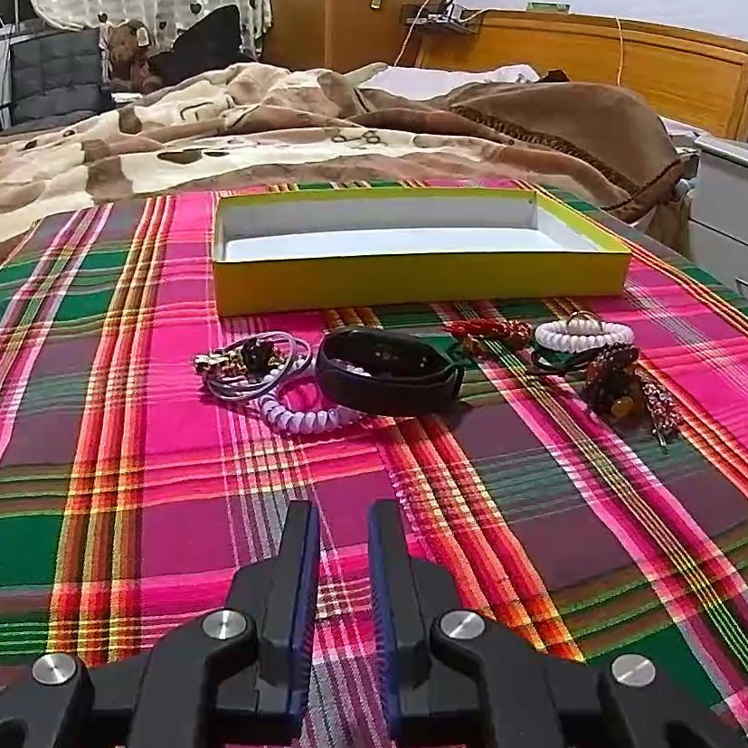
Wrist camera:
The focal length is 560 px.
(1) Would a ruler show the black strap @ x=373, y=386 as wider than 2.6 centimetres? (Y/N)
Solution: Y
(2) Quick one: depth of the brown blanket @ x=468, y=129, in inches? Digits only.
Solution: 43.7
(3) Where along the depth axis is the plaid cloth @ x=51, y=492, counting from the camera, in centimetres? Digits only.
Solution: 19.5
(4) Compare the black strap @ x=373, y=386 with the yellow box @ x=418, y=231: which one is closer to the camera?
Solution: black strap
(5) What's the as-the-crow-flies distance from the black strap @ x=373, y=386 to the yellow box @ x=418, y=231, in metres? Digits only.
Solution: 0.251
